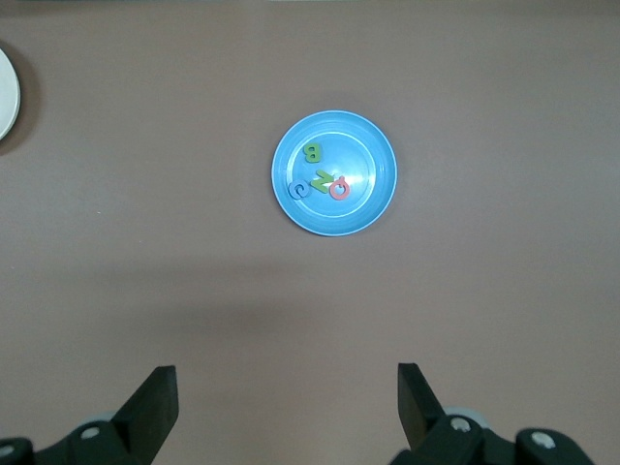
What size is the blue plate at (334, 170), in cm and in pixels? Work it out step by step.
Real span ≈ 19.8 cm
Edge pixels: (334, 110), (334, 235)
Span in pixels = 235 - 110 = 125 px
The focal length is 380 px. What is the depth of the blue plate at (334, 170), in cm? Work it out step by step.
Distance = focal length * real span / span in pixels = 380 * 19.8 / 125 = 60.2 cm
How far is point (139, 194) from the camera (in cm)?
61.6
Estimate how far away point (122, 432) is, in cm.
11.1
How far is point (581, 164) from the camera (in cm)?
61.9
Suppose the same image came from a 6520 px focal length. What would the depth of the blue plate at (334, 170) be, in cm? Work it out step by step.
Distance = focal length * real span / span in pixels = 6520 * 19.8 / 125 = 1032.8 cm
